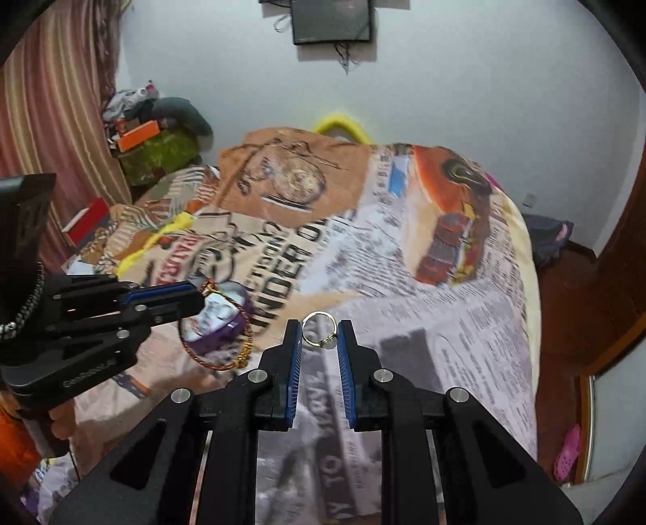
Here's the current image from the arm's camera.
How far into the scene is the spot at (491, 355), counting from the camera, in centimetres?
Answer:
21.5 centimetres
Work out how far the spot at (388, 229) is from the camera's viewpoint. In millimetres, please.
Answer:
399 millimetres
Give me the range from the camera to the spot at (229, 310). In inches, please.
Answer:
11.5 inches
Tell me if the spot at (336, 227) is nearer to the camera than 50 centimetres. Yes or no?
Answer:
yes
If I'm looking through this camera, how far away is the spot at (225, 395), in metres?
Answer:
0.068 metres
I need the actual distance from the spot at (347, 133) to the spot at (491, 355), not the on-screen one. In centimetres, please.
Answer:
130.4 centimetres
